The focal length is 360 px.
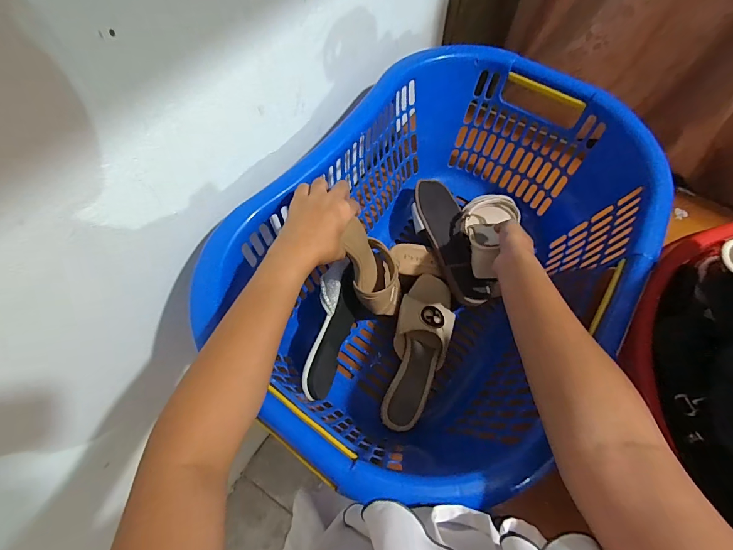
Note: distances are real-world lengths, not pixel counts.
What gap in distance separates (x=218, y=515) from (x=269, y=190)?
321mm

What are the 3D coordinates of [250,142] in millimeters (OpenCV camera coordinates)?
(-137, -156, 423)

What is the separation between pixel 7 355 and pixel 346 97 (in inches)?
20.02

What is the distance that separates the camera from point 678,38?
0.560 meters

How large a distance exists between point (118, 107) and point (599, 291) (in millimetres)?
497

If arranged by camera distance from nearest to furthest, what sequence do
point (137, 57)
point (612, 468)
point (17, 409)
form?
1. point (612, 468)
2. point (137, 57)
3. point (17, 409)

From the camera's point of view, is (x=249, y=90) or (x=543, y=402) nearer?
(x=543, y=402)

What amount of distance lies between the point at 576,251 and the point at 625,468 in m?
0.389

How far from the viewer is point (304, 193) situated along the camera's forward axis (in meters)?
0.393

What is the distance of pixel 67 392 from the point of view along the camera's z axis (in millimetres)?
386

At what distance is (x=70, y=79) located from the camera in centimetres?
24.1

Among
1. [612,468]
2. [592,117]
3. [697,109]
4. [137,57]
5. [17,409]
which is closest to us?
[612,468]

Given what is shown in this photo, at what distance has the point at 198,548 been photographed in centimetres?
22.1

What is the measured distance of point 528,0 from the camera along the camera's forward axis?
648mm

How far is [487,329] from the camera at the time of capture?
0.565 meters

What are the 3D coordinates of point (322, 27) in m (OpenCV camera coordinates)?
(-0.053, -0.297, 0.430)

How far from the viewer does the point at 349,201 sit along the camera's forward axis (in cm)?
41.1

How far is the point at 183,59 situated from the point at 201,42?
0.023m

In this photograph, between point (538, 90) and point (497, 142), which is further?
point (497, 142)

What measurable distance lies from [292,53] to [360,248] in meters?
0.237

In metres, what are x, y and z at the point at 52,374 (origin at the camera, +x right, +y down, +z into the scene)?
(-0.320, 0.101, 0.366)

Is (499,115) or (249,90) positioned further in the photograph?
(499,115)

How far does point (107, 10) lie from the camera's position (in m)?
0.243
